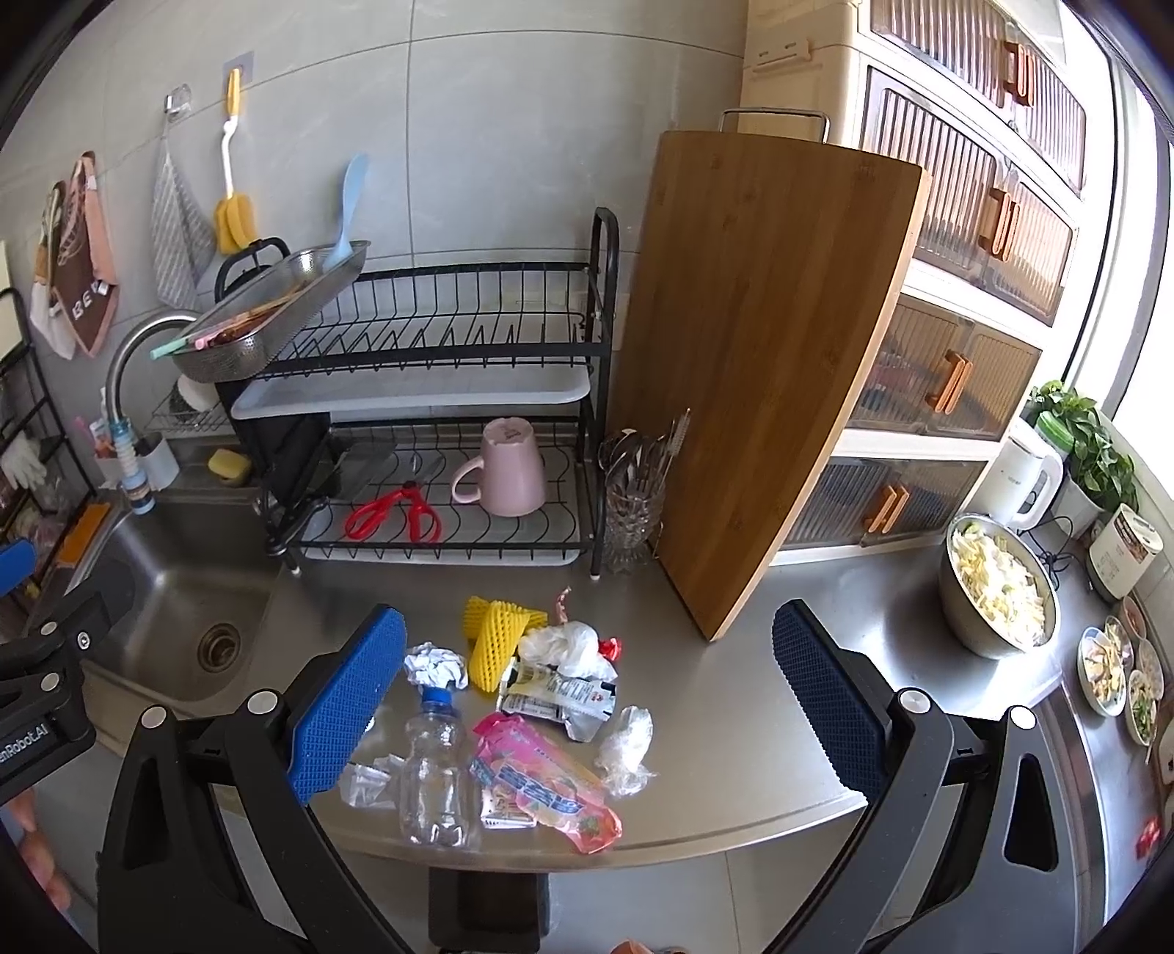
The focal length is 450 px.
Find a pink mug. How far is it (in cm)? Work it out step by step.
Pixel: (507, 469)
Opposite edges: (498, 418), (498, 516)
Size in pixels = 516 - 418 = 98 px
True size ≈ 12.0 cm
Depth = focal length · true size / size in pixels = 450 · 12.0 / 98 = 55.1 cm
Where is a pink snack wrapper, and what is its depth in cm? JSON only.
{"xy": [547, 789], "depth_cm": 31.7}
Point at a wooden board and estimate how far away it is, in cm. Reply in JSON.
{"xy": [764, 366], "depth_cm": 35.2}
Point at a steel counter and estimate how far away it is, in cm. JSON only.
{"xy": [734, 734], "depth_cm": 39.7}
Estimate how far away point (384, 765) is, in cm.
34.6
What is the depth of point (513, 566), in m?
0.55
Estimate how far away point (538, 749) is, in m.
0.36
